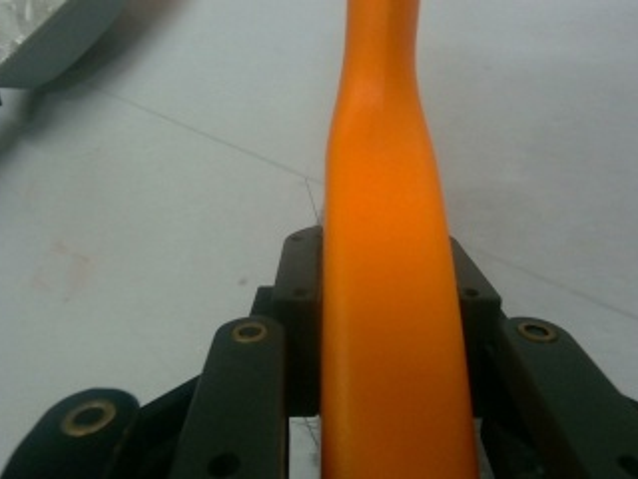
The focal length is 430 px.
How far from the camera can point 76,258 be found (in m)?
0.233

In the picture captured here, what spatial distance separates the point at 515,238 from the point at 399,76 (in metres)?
0.058

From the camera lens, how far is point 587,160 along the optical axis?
0.392ft

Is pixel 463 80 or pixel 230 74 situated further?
pixel 230 74

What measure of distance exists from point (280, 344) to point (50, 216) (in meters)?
0.252

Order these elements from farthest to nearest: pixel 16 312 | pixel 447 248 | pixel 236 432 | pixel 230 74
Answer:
pixel 16 312 > pixel 230 74 > pixel 447 248 > pixel 236 432

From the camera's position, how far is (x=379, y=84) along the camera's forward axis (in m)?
0.095

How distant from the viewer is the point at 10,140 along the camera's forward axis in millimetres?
340

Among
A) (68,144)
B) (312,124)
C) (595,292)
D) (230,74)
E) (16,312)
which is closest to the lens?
(595,292)

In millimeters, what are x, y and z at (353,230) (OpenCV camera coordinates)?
(7, -2, 81)

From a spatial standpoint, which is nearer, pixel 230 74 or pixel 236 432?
pixel 236 432

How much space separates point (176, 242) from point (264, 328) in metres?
0.134

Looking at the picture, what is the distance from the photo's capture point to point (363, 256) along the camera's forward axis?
0.079m

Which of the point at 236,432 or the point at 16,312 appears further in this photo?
the point at 16,312

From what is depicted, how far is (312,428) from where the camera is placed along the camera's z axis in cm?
11.5

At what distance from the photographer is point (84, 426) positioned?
0.189 feet

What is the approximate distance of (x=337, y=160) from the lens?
0.090 m

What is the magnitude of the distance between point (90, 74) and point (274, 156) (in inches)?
8.18

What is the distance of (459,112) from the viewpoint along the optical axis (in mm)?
146

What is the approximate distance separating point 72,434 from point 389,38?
9.4 centimetres

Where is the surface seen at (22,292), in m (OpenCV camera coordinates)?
(-0.168, 0.030, 0.248)

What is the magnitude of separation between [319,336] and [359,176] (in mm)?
32

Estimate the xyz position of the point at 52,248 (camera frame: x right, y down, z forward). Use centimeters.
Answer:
(-15.1, 0.5, 24.9)
